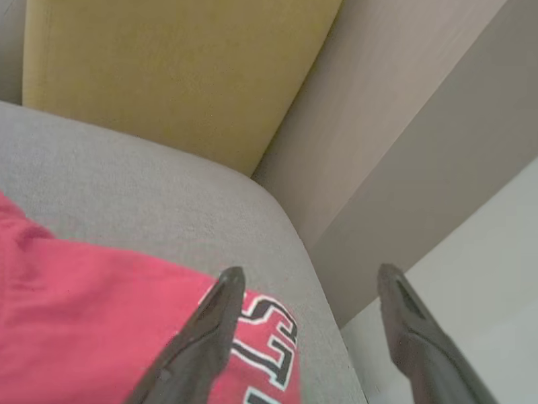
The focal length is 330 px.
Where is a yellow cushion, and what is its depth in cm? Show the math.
Position in the image: (169, 60)
Edge pixels: (23, 77), (304, 77)
Size in the image = 304 − 23 = 281 px
Physical size ≈ 33.0 cm
Depth = focal length × physical size ÷ size in the image = 330 × 33.0 ÷ 281 = 38.8 cm
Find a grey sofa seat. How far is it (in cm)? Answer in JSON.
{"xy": [115, 190], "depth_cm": 26.3}
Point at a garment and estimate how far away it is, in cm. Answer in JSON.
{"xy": [28, 319], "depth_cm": 10.9}
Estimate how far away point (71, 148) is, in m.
0.271
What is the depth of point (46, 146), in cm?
25.7
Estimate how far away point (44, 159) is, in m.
0.246
